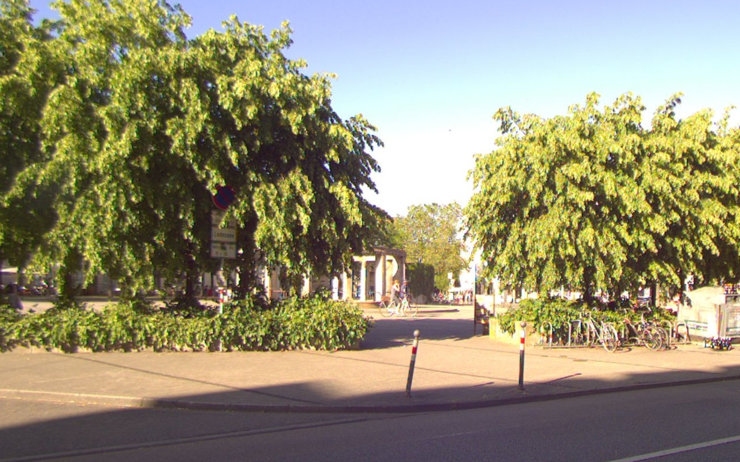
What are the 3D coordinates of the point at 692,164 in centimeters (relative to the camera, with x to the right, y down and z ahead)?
(981, -198, 1719)

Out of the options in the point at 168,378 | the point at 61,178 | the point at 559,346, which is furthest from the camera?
the point at 559,346

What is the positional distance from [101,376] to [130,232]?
13.7 ft

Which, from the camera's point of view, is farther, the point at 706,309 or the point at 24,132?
the point at 706,309

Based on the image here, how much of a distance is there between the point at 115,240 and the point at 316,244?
423cm

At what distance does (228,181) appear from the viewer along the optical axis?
14113 mm

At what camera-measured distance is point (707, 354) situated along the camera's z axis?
13106mm

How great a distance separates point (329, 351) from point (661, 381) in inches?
271

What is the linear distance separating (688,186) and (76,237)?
1563 centimetres

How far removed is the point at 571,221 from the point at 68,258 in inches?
460

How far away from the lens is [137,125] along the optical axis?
13.1 metres

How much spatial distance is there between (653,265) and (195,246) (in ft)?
39.8

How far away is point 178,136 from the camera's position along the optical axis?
42.1 ft

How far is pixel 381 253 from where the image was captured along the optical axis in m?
35.2

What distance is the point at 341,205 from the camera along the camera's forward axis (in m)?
14.5

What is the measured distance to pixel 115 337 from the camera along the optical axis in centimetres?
1366

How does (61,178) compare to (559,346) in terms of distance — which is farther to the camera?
(559,346)

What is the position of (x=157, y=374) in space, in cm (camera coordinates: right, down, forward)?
(-345, 229, 1007)

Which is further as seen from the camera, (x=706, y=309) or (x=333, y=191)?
(x=706, y=309)

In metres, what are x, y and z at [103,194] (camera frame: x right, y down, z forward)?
(-5.17, -0.65, 12.44)

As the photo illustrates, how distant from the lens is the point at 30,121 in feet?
42.7

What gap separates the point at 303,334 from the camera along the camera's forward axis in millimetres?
13989

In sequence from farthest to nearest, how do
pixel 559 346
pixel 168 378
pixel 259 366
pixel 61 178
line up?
pixel 559 346
pixel 61 178
pixel 259 366
pixel 168 378
